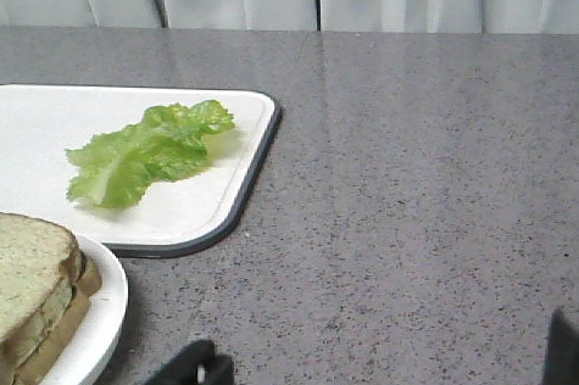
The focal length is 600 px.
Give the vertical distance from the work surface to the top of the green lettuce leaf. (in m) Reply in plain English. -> Measured up from the work surface, the highest point of the green lettuce leaf is at 0.033 metres.
